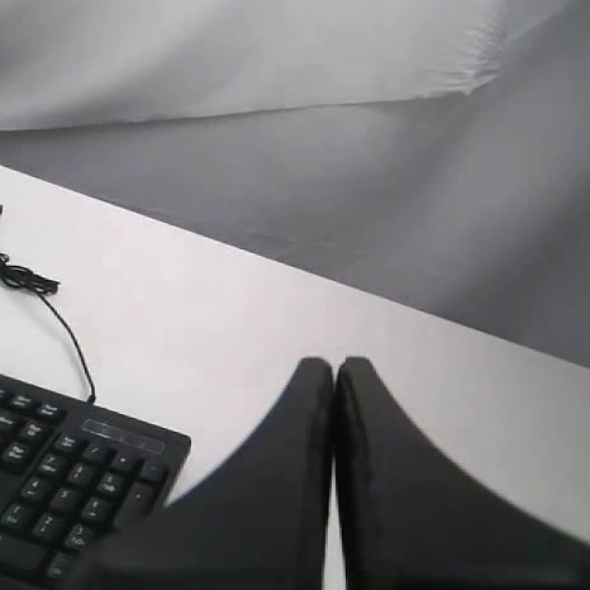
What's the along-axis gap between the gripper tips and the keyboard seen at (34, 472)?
roughly 215 mm

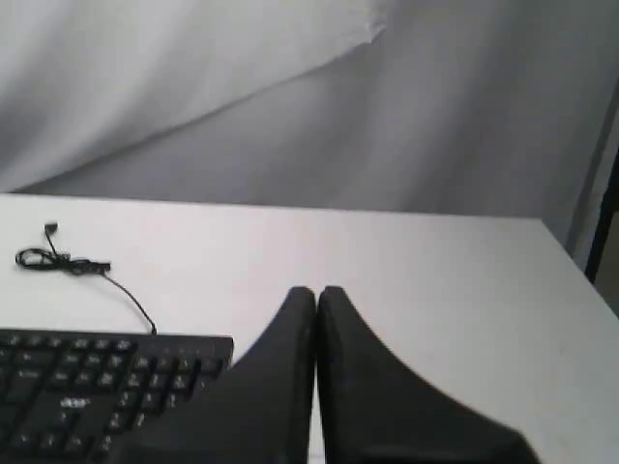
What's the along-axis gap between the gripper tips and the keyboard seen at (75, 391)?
roughly 217 mm

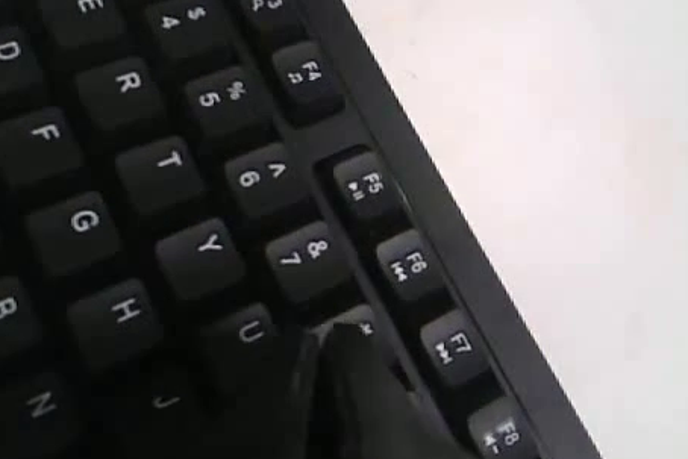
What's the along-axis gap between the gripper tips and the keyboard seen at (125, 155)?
roughly 40 mm

